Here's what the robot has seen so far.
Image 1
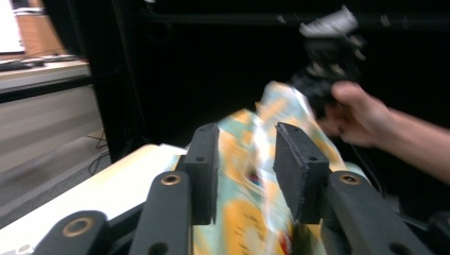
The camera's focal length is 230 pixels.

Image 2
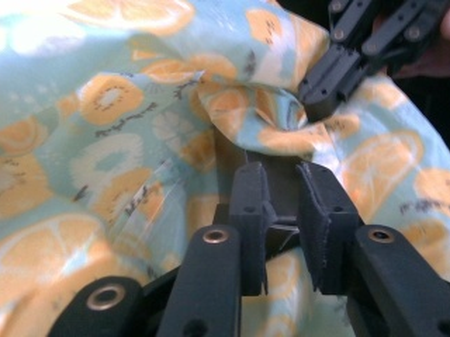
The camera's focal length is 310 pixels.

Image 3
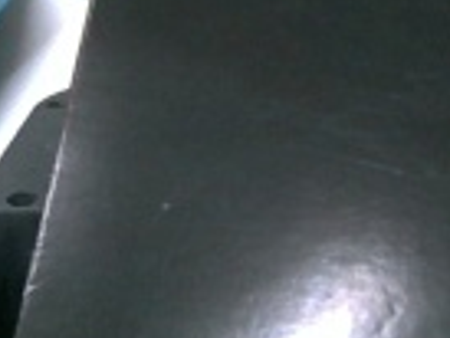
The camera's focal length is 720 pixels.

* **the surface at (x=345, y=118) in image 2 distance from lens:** 17 centimetres.
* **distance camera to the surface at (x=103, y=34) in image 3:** 9 centimetres.
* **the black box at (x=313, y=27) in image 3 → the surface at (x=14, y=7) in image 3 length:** 20 centimetres.
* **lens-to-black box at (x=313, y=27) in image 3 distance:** 9 centimetres.
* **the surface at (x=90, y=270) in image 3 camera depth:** 7 centimetres.
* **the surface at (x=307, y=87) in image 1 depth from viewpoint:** 30 centimetres.
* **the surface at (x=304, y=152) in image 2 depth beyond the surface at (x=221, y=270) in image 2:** 10 centimetres.
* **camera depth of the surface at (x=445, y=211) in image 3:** 7 centimetres.
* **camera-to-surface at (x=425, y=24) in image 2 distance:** 15 centimetres.
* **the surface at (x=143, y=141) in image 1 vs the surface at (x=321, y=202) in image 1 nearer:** The surface at (x=321, y=202) in image 1.
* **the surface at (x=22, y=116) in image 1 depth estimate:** 129 centimetres.
